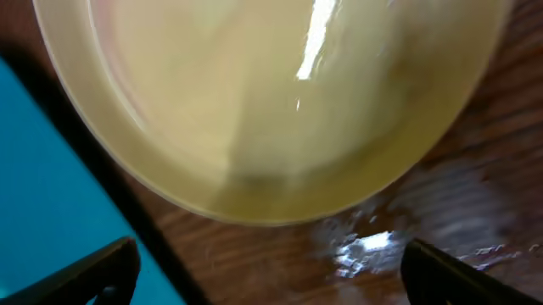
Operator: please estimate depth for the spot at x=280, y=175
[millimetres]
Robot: 143mm
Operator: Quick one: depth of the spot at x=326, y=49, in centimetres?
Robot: 12.0cm
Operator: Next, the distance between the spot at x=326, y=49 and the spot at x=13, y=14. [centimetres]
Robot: 19.0cm
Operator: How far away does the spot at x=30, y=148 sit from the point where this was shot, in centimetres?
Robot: 20.2cm
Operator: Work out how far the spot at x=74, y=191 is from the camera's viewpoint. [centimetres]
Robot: 20.2cm
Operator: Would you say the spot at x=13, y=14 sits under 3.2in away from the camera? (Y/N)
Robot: N
